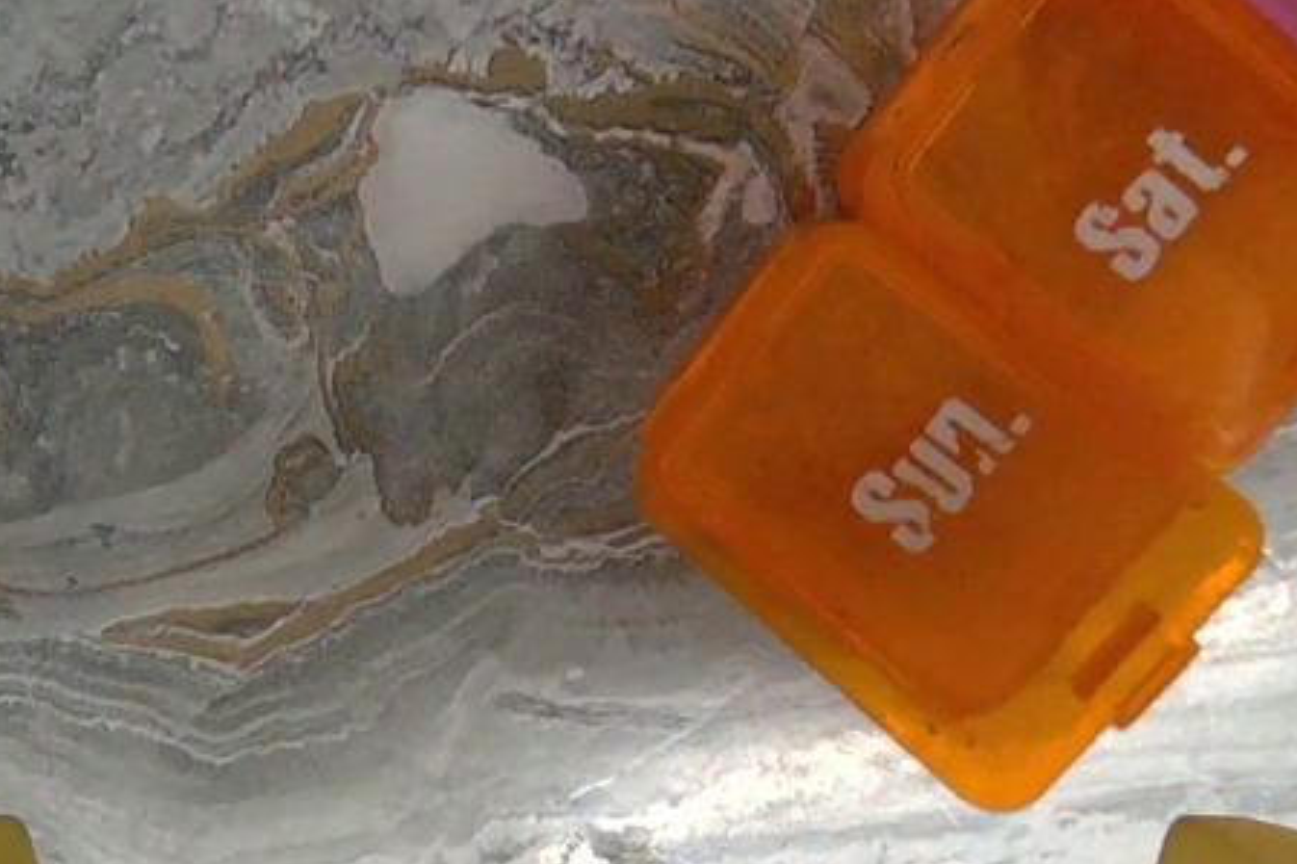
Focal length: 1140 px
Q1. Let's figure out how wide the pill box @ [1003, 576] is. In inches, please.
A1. Around 1.2 in

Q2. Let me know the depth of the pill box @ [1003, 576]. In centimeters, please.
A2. Around 9.4 cm

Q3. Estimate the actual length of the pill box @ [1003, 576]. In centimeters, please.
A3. Around 4.8 cm

